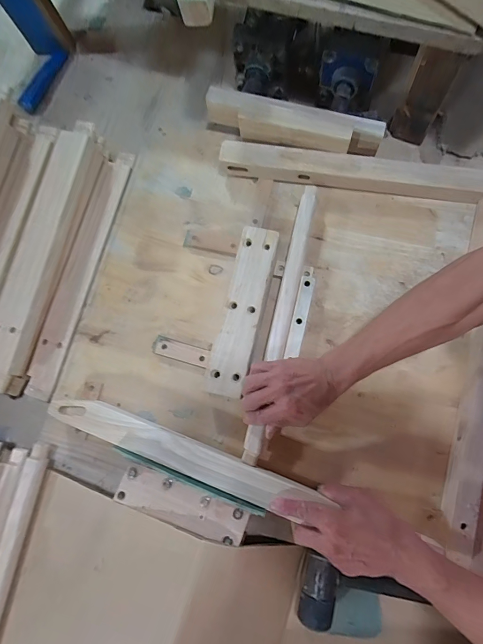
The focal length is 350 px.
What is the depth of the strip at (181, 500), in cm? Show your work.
Edge pixels: (121, 479), (244, 531)
True size ≈ 17.3 cm
Size in pixels = √((244 - 121)² + (531 - 479)²) = 134 px
Depth = focal length × true size / size in pixels = 350 × 17.3 / 134 = 45.2 cm
